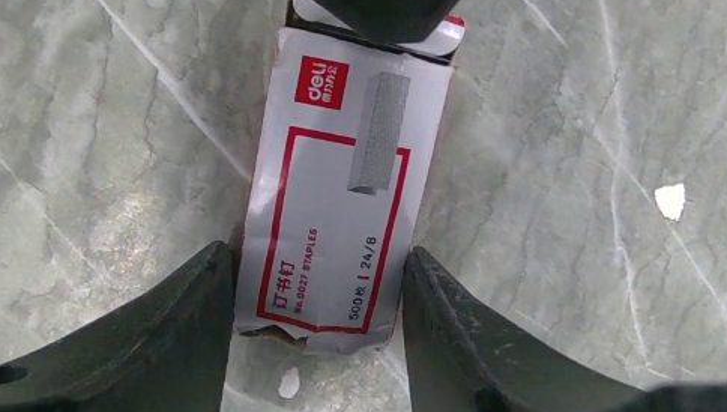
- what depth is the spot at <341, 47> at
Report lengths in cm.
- 13.4 centimetres
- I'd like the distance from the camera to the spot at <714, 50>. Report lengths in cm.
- 16.0 centimetres
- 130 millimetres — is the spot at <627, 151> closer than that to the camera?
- no
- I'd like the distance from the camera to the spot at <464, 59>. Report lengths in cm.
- 15.2 centimetres
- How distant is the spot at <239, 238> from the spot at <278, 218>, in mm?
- 18 millimetres
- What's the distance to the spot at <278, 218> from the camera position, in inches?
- 5.5 inches
